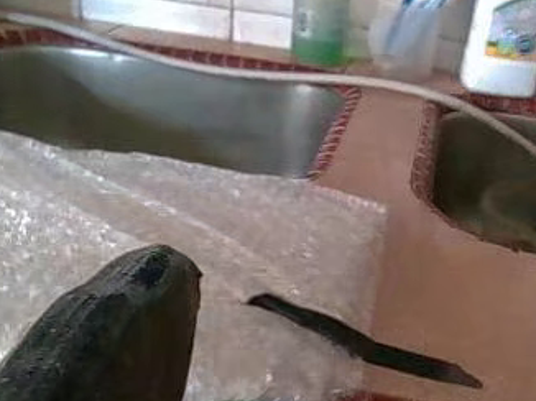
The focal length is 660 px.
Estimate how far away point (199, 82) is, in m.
0.72
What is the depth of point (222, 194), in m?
0.38
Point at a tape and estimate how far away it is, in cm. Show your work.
Position in the image: (362, 345)
Opposite edges: (249, 300), (469, 387)
Span in the image = sqrt((469 - 249)^2 + (387 - 300)^2) = 237 px
True span: about 10.6 cm
Depth = focal length * true span / span in the image = 660 * 10.6 / 237 = 29.5 cm
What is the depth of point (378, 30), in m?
0.69
